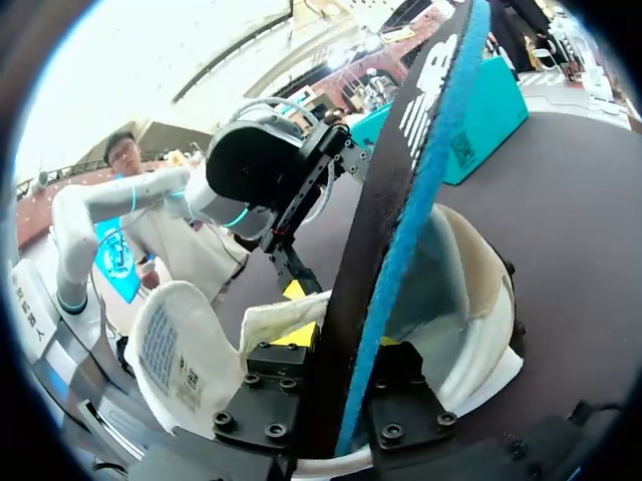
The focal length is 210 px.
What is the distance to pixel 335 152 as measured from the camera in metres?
0.152

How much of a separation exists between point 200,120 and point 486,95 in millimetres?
7379

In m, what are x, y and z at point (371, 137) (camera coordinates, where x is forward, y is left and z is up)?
(0.416, -0.079, 0.239)

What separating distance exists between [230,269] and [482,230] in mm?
915

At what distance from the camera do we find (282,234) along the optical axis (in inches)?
7.69

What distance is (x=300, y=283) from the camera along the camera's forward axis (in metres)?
0.159

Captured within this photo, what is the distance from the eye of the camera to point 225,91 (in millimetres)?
4486

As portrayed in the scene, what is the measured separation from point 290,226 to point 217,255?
791 millimetres

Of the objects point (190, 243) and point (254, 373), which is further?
point (190, 243)

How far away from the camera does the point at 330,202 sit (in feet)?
2.019

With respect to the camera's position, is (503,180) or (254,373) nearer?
(254,373)

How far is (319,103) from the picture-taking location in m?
5.915

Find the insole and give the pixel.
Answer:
(401, 200)

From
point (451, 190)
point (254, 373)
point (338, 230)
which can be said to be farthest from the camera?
point (338, 230)

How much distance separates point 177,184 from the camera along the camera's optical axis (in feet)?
1.609

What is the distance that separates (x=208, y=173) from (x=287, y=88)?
24.880 ft

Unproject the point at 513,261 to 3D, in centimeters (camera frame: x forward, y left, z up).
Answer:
(13.6, -15.5, -1.3)

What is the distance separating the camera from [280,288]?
0.169 metres
